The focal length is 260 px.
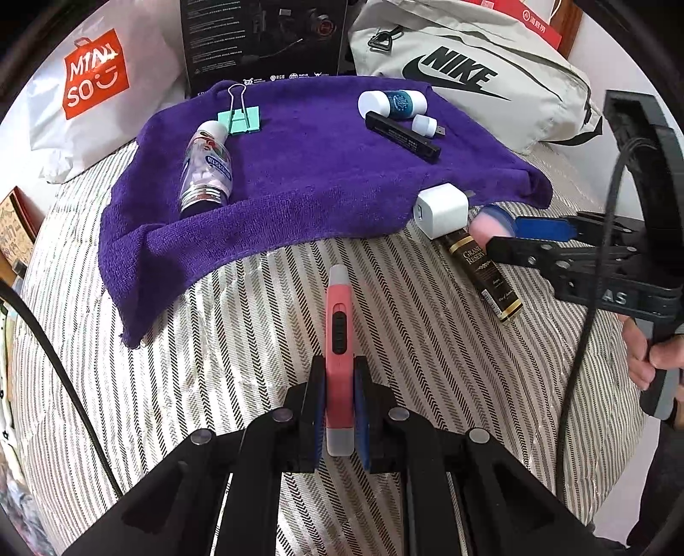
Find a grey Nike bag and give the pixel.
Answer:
(470, 69)

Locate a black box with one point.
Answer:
(260, 38)

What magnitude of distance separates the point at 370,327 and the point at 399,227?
6.8 centimetres

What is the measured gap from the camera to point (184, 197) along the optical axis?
0.128 m

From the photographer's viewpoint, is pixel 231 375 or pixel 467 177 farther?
pixel 467 177

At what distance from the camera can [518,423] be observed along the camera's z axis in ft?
0.392

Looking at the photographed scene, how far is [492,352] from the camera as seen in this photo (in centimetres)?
13.9

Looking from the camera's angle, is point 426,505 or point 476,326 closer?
point 426,505

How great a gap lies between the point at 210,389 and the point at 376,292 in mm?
106

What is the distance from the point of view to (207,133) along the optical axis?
5.91 inches

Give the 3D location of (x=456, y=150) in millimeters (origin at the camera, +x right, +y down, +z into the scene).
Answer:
(126, -156, 228)

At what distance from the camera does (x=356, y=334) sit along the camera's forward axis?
13.8cm

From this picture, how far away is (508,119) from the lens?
23.4 centimetres

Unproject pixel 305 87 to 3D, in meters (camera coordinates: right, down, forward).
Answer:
(-0.037, -0.236, 0.225)

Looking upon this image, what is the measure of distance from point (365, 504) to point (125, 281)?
0.519ft

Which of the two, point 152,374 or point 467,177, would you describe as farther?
point 467,177

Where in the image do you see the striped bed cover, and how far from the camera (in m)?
(240, 342), 0.130 m

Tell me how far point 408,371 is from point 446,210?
0.097 metres

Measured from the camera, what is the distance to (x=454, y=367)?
5.25 inches

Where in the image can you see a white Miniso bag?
(98, 86)

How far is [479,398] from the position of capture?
4.95 inches
